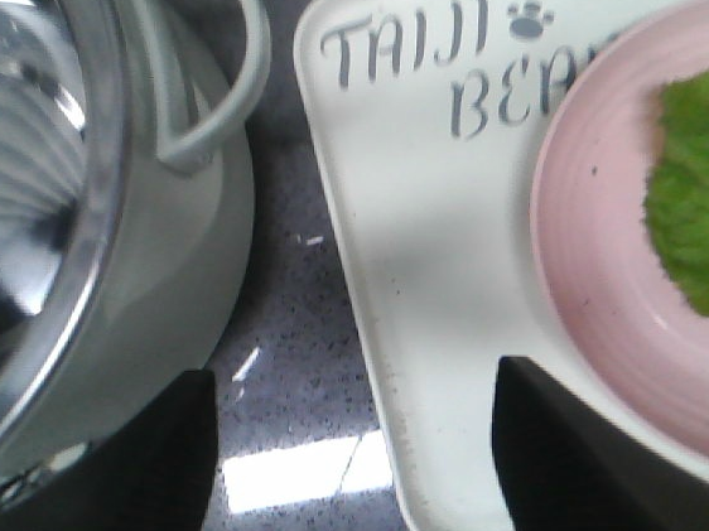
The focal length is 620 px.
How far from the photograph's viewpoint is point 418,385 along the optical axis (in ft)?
0.90

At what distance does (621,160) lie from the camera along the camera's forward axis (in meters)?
0.28

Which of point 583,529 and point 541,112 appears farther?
point 541,112

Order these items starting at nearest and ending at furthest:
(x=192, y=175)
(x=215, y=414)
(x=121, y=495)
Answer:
(x=121, y=495)
(x=215, y=414)
(x=192, y=175)

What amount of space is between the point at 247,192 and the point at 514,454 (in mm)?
180

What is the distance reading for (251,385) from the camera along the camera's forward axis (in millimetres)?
292

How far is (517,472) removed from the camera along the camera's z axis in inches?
4.25

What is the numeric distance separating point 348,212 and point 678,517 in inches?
8.97

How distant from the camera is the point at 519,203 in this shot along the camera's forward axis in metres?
0.28

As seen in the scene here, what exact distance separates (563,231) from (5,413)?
0.22 m

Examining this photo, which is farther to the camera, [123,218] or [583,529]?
[123,218]

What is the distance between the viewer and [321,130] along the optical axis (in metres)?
0.29

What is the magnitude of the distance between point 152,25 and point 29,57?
0.394 feet

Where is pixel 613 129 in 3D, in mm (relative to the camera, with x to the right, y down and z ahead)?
(116, -61, 280)

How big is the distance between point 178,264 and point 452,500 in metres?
0.16

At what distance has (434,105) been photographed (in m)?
0.29

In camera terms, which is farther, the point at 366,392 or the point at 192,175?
the point at 366,392

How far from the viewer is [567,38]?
0.29m

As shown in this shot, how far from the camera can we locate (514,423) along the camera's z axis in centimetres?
10.8

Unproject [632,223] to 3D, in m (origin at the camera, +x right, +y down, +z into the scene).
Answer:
(0.122, -0.018, 0.275)

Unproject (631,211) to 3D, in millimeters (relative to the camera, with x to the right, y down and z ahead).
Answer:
(121, -24, 276)

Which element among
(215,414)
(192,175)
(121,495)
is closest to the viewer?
(121,495)

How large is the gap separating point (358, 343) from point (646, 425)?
0.12 meters
